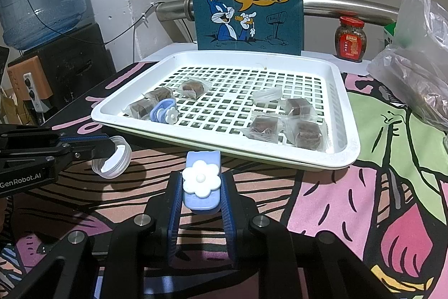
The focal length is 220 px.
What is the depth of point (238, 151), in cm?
18.5
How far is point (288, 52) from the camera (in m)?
0.452
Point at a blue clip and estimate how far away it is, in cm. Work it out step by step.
Pixel: (162, 114)
Edges: (151, 111), (177, 111)
Size in pixels = 177 - 151 = 26 px
Real size ≈ 3.2 cm
Depth = focal length × real size / size in pixels = 220 × 3.2 / 26 = 27.1 cm
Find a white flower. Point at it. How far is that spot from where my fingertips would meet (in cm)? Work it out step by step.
Where the fingertips would meet: pixel (201, 181), depth ≈ 12.9 cm
White flower: pixel (200, 177), depth ≈ 11.7 cm
Ahead = object depth - fingertip depth = 11.7 - 12.9 = -1.2 cm
Right of the fingertips ≈ 0.0 cm
Down from the fingertips ≈ -0.6 cm
Straight-line distance = √(ahead² + right² + down²) = √((-1.2)² + 0.0² + (-0.6)²) = 1.3 cm
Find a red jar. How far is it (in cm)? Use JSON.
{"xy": [350, 35], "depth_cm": 39.0}
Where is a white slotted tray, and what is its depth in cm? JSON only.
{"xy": [210, 122], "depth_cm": 26.1}
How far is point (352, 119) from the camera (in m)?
0.191
